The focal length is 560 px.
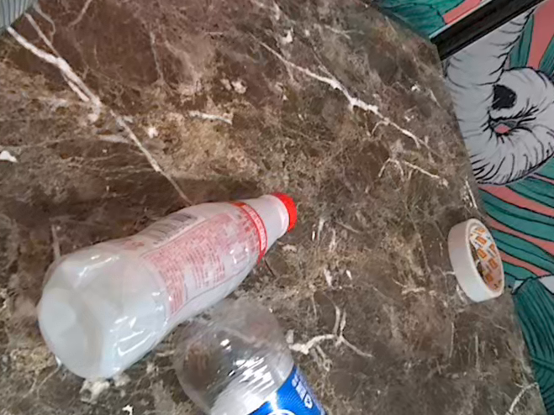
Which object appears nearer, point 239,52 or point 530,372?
point 239,52

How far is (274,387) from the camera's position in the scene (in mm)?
308

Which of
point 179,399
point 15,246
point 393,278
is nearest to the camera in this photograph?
point 15,246

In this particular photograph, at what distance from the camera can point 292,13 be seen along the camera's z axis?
57.3cm

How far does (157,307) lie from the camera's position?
268mm

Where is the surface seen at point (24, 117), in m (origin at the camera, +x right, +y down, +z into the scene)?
(-0.139, -0.047, 0.325)

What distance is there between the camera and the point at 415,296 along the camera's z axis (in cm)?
56.8

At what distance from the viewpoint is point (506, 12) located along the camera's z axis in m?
0.836

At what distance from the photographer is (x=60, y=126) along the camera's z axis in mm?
339

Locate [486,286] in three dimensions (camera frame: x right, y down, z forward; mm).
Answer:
(243, 85, 640)

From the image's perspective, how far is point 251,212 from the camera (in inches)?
14.30

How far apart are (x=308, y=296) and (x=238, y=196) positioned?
93 mm

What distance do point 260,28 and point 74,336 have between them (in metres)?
0.347

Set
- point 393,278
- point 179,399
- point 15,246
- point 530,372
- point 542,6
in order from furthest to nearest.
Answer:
point 542,6
point 530,372
point 393,278
point 179,399
point 15,246

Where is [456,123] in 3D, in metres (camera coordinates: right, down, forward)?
(0.258, -0.113, 0.805)

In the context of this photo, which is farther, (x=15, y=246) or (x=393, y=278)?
(x=393, y=278)

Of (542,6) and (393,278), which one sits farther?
(542,6)

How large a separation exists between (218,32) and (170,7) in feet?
0.155

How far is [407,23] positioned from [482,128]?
7.47 inches

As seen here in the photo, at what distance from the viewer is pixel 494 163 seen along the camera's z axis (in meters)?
0.855

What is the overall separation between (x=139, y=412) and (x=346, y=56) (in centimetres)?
43.8

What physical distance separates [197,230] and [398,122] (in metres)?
0.416

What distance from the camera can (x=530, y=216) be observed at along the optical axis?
0.809 meters
